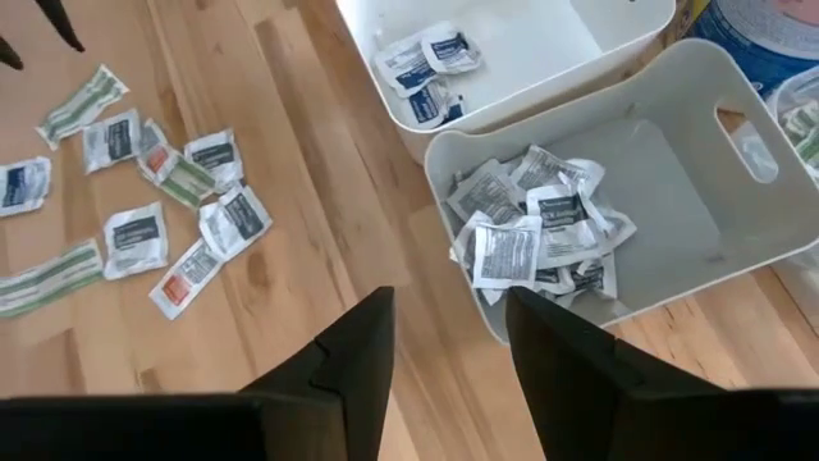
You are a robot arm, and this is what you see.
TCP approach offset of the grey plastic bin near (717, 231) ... 18cm
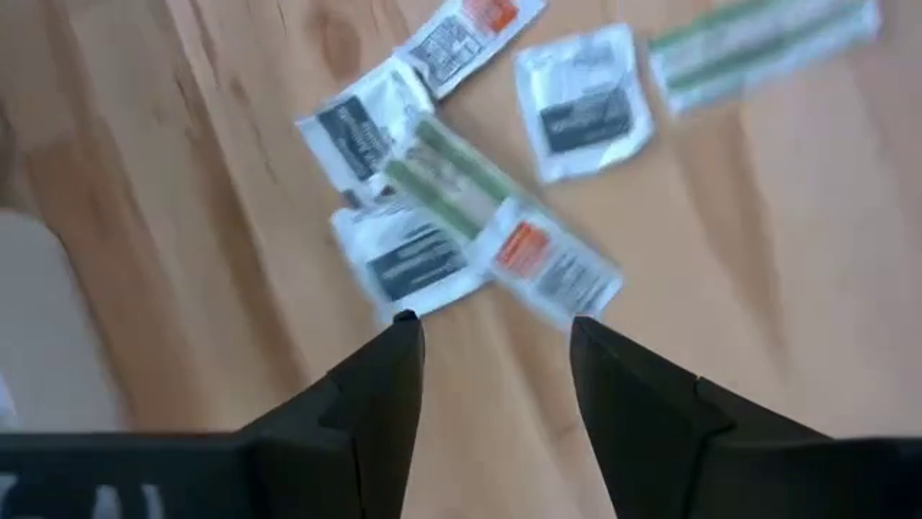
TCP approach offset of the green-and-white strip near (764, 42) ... 12cm
